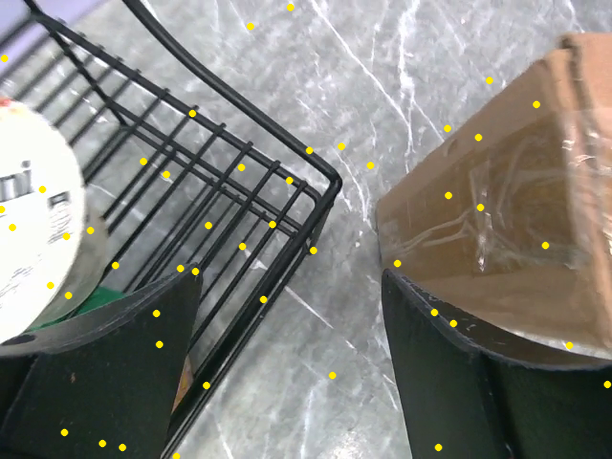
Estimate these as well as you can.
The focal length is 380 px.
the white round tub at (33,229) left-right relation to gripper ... left
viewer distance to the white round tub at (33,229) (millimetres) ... 128
